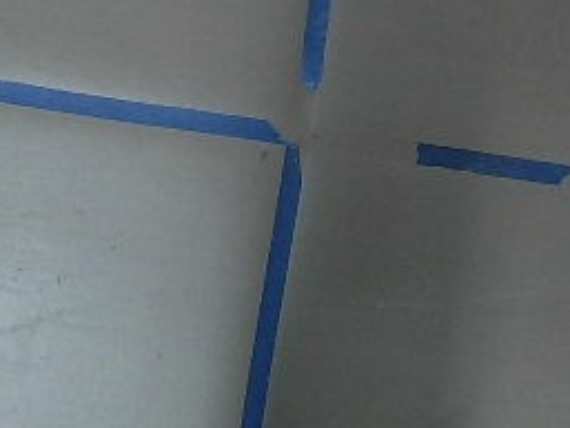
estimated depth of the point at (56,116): 47.0 centimetres.
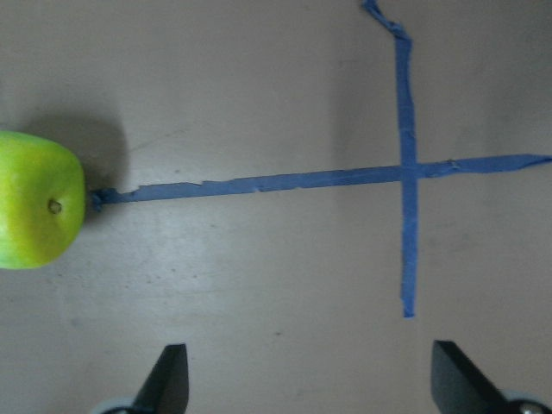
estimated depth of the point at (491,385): 11.3 centimetres.
